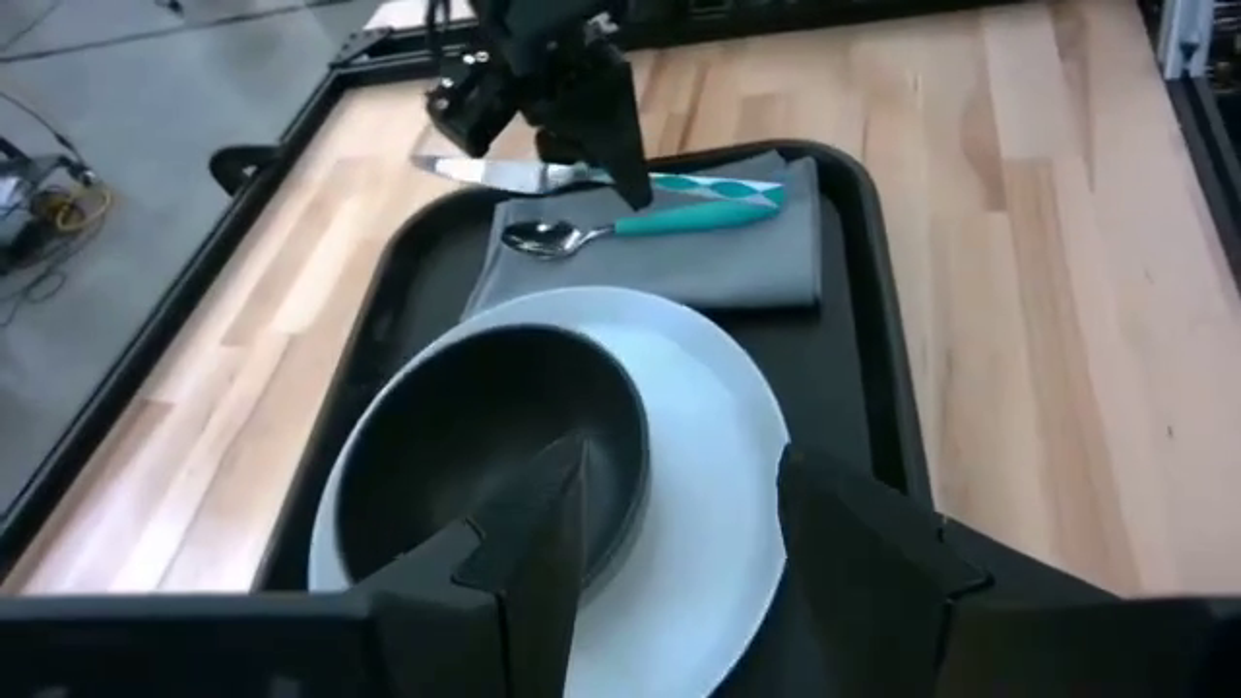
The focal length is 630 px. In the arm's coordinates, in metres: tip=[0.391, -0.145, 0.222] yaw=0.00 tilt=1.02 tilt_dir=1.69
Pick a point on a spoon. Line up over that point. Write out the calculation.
Spoon: at (650, 210)
Where the gripper would land: (744, 690)
Error right in the image: about -0.031 m
Error up in the image: about 0.292 m
Image right, in the arm's axes = (cos(yaw), sin(yaw)) = (cos(0.00), sin(0.00)) = (1.000, 0.000)
Image up, in the arm's axes = (-sin(yaw), cos(yaw)) = (0.000, 1.000)
Move = error right * image right + error up * image up = -0.031 * (1.000, 0.000) + 0.292 * (0.000, 1.000) = (-0.031, 0.292) m
New position = tip + move = (0.391, -0.145) + (-0.031, 0.292) = (0.360, 0.147) m
Distance to move = sqrt((-0.031)^2 + 0.292^2) = 0.294 m
Lined up before moving (within 0.02 m)? 0.294 >= 0.02, so no
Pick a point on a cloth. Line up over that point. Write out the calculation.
Cloth: at (668, 245)
Where the gripper would land: (744, 690)
Error right in the image: about -0.021 m
Error up in the image: about 0.262 m
Image right, in the arm's axes = (cos(yaw), sin(yaw)) = (cos(0.00), sin(0.00)) = (1.000, 0.000)
Image up, in the arm's axes = (-sin(yaw), cos(yaw)) = (0.000, 1.000)
Move = error right * image right + error up * image up = -0.021 * (1.000, 0.000) + 0.262 * (0.000, 1.000) = (-0.021, 0.262) m
New position = tip + move = (0.391, -0.145) + (-0.021, 0.262) = (0.370, 0.117) m
Distance to move = sqrt((-0.021)^2 + 0.262^2) = 0.263 m
Lined up before moving (within 0.02 m)? 0.263 >= 0.02, so no
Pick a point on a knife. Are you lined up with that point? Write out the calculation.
Knife: at (516, 173)
Where the gripper would land: (744, 690)
Error right in the image: about -0.131 m
Error up in the image: about 0.349 m
Image right, in the arm's axes = (cos(yaw), sin(yaw)) = (cos(0.00), sin(0.00)) = (1.000, 0.000)
Image up, in the arm's axes = (-sin(yaw), cos(yaw)) = (0.000, 1.000)
Move = error right * image right + error up * image up = -0.131 * (1.000, 0.000) + 0.349 * (0.000, 1.000) = (-0.131, 0.349) m
New position = tip + move = (0.391, -0.145) + (-0.131, 0.349) = (0.260, 0.204) m
Distance to move = sqrt((-0.131)^2 + 0.349^2) = 0.373 m
Lined up (within 0.02 m)? 0.373 >= 0.02, so no
